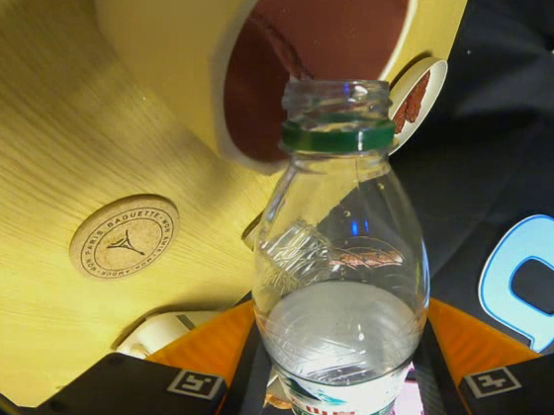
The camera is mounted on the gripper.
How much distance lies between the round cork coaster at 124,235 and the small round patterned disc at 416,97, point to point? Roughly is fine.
18 in.
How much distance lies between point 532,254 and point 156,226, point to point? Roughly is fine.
27 in.
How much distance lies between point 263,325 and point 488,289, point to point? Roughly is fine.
24 in.
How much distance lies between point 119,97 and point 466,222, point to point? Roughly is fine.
25 in.
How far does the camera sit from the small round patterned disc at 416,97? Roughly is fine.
18 in.
